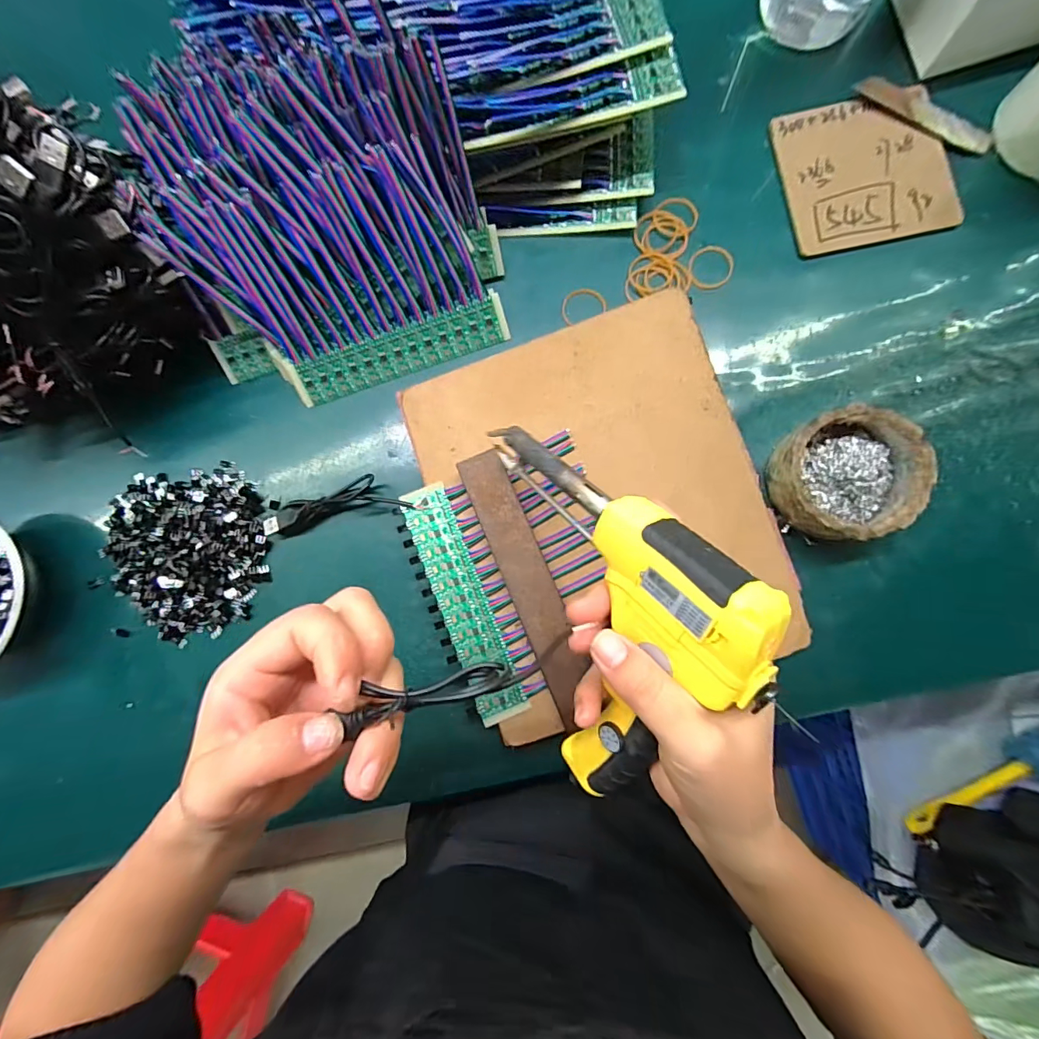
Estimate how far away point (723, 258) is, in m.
0.328
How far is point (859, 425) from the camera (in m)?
0.274
